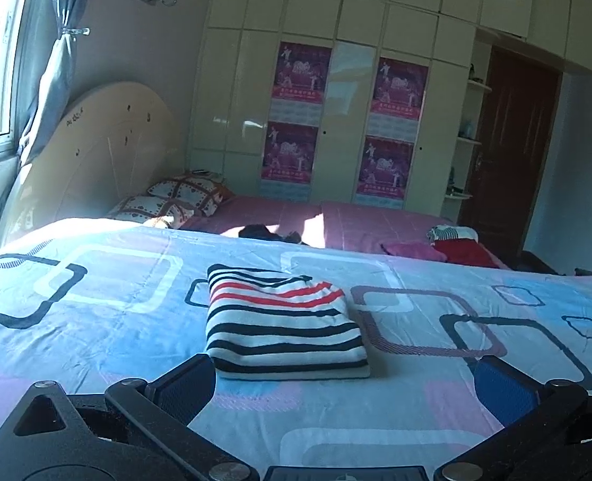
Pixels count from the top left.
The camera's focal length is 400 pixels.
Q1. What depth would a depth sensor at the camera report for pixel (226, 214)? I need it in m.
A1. ~2.22 meters

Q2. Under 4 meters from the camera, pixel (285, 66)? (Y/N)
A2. Y

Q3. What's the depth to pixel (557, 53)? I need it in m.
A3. ~2.60 meters

